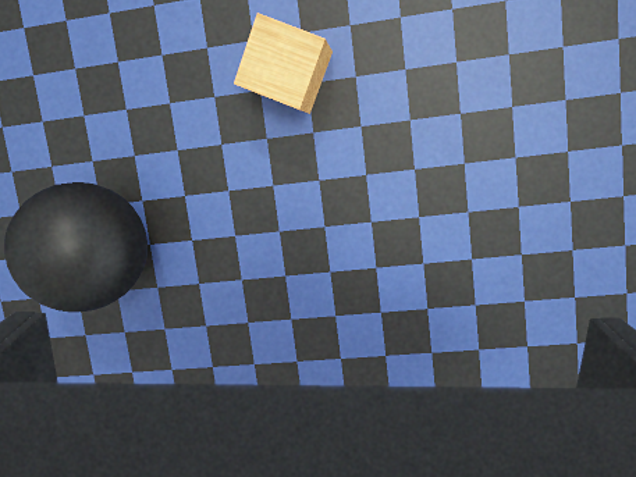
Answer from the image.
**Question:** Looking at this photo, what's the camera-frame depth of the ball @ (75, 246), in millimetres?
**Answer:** Its depth is about 207 millimetres.

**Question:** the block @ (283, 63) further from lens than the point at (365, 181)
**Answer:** no

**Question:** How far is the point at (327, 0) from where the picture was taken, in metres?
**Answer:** About 0.230 metres.

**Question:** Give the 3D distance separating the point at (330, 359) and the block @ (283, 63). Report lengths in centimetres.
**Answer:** They're about 14.3 centimetres apart.

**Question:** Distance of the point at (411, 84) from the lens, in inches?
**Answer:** 9.1 inches.

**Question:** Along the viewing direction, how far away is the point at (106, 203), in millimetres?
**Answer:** About 221 millimetres from the camera.

